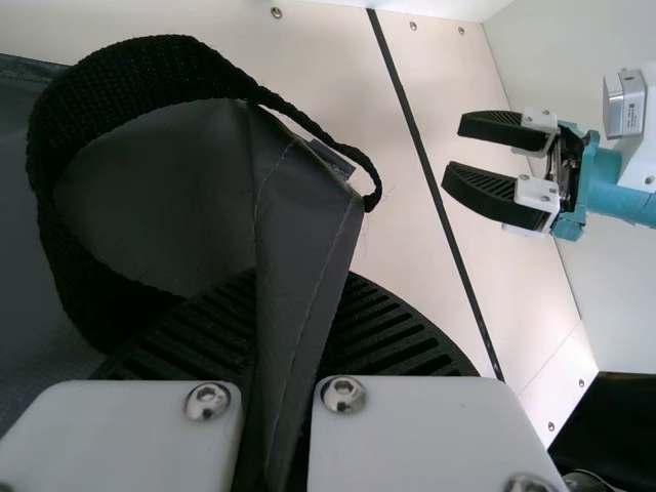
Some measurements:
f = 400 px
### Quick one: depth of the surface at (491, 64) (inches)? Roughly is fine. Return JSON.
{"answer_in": 29}

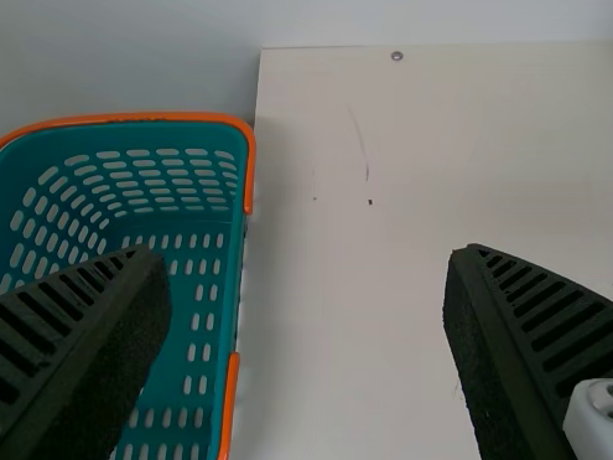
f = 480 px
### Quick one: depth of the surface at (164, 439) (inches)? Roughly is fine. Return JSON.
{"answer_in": 20}

